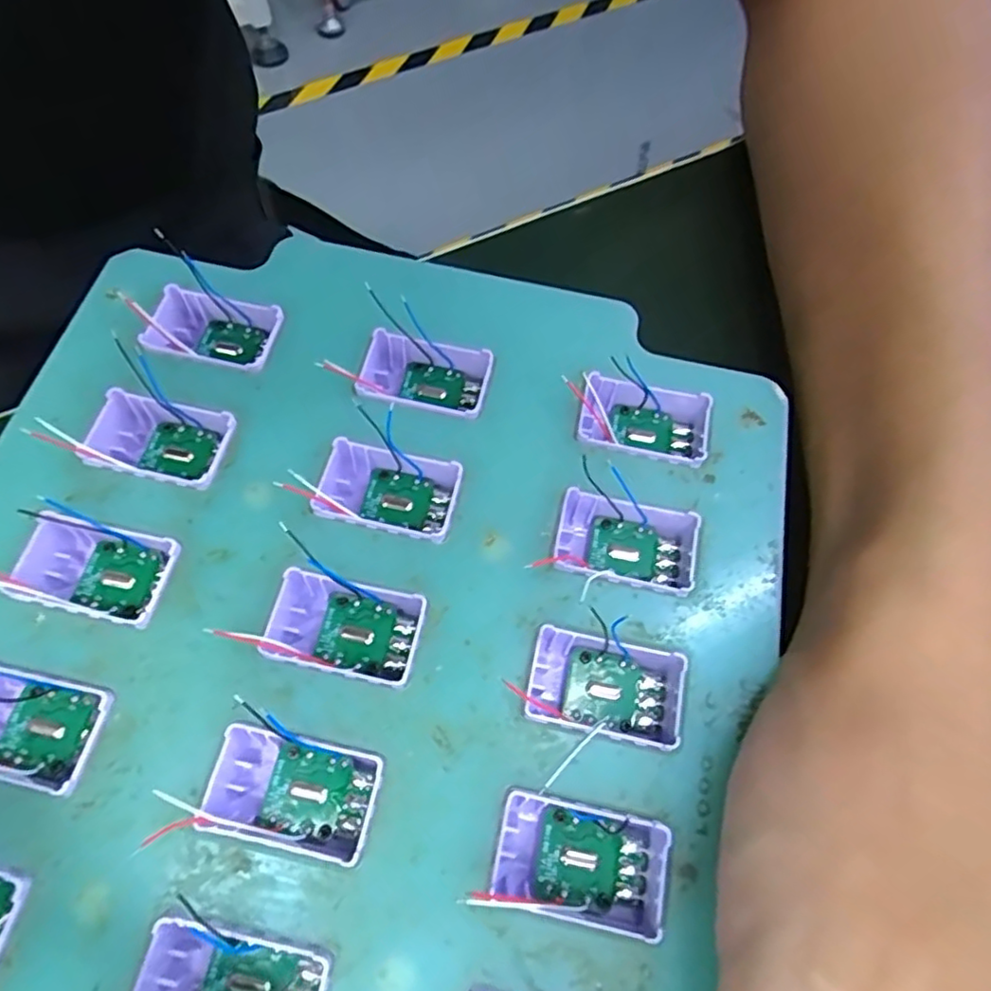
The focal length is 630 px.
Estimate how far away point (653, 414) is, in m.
0.15
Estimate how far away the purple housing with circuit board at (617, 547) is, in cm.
14.3
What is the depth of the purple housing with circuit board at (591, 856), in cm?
11.8
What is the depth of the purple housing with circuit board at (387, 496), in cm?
14.6
